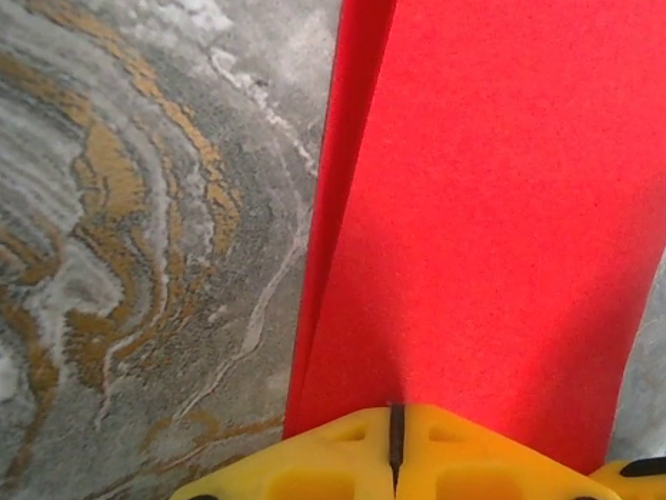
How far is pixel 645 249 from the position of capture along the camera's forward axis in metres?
0.126

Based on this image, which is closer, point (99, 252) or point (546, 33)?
point (99, 252)

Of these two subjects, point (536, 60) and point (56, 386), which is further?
point (536, 60)

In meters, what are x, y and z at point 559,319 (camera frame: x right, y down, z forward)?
(0.046, 0.014, 0.112)

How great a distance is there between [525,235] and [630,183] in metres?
0.035

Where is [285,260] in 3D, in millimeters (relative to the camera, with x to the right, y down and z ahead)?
(-6, 1, 74)

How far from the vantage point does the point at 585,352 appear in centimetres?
12.1

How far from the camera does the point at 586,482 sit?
6.4 centimetres

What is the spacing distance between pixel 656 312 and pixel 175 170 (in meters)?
0.133

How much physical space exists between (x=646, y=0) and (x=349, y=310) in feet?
0.273

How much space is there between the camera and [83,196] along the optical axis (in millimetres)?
59

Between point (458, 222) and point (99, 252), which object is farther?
point (458, 222)

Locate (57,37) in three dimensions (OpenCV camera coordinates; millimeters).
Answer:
(-26, -20, 54)

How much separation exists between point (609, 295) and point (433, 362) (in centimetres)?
5.3

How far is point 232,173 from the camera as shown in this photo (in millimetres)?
67

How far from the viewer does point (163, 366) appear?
0.227ft

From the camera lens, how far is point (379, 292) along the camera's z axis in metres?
0.084

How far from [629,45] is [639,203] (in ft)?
0.117

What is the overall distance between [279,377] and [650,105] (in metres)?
0.094

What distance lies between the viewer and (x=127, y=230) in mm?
63

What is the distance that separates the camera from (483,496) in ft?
0.234
